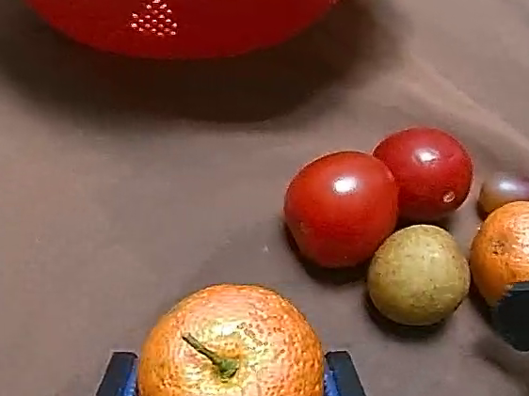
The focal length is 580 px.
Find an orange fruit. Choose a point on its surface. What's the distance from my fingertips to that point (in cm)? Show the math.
Where the fingertips would meet: at (228, 376), depth ≈ 13.1 cm
Orange fruit: at (233, 360), depth ≈ 10.2 cm
Ahead = object depth - fingertip depth = 10.2 - 13.1 = -2.9 cm
Right of the fingertips ≈ 0.1 cm
Down from the fingertips ≈ -1.0 cm
Distance = √(ahead² + right² + down²) = √((-2.9)² + 0.1² + (-1.0)²) = 3.1 cm
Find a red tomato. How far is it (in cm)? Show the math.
Position in the image: (343, 199)
Edges: (290, 231), (396, 187)
Span in the image = √((396 - 290)² + (231 - 187)²) = 115 px
Actual span ≈ 3.2 cm
Depth = focal length · actual span / span in the image = 580 · 3.2 / 115 = 16.1 cm
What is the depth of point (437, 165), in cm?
16.3
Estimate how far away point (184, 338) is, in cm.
10.6
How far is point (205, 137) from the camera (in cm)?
19.5
